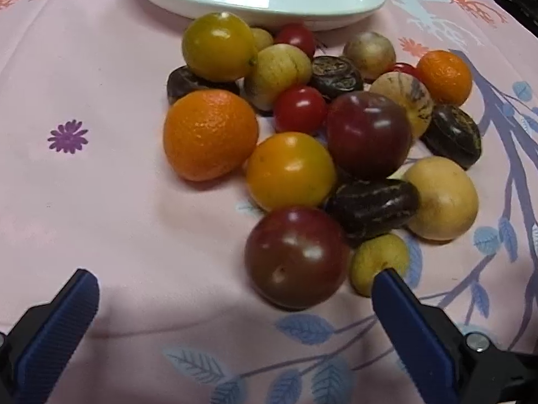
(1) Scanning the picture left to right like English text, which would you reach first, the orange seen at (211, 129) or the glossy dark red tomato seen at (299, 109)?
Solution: the orange
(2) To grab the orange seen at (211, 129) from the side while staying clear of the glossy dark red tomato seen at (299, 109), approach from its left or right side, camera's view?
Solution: left
